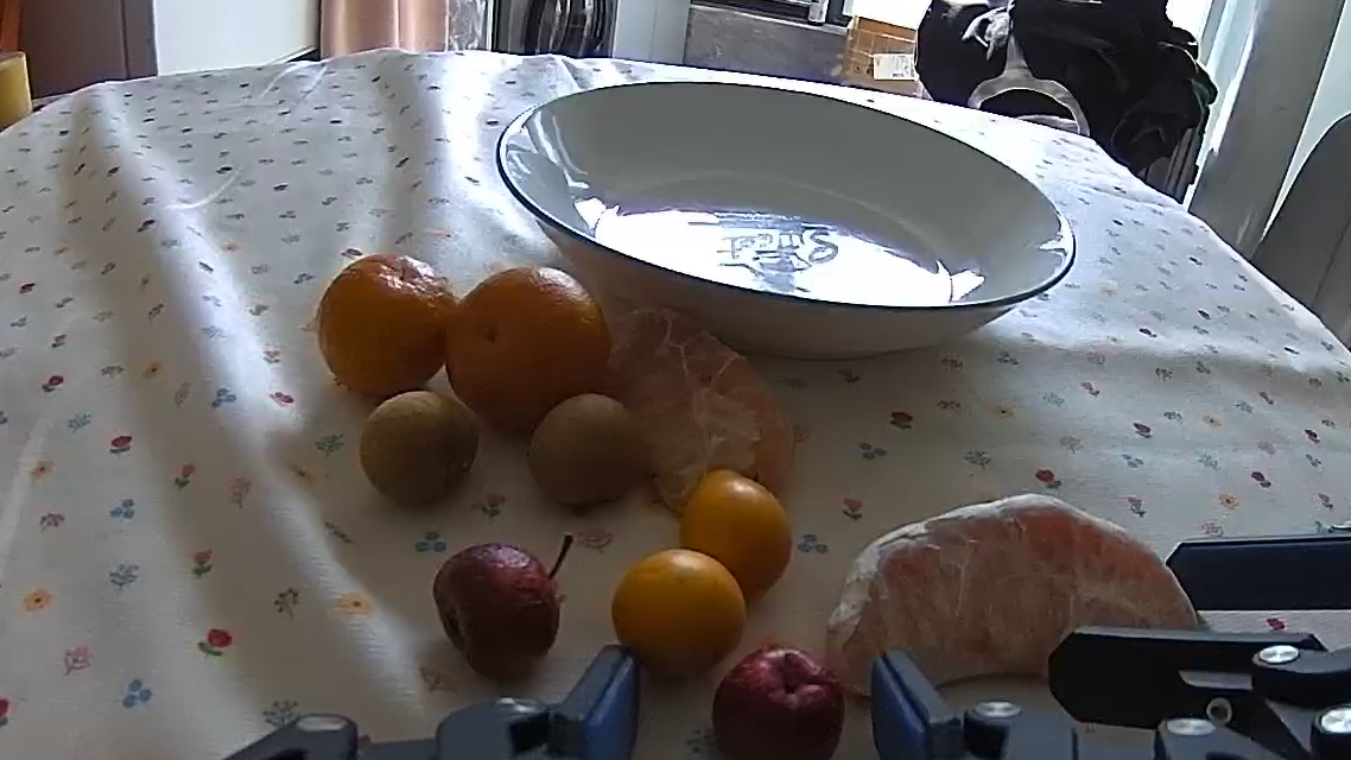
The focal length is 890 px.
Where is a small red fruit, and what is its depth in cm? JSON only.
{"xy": [779, 709], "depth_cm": 15.3}
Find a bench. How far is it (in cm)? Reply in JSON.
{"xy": [114, 379], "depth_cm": 21.4}
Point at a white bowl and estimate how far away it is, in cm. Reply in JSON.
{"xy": [1008, 203], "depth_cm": 33.5}
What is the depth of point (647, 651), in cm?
16.7
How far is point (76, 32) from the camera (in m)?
0.72
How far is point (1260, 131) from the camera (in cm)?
113.5
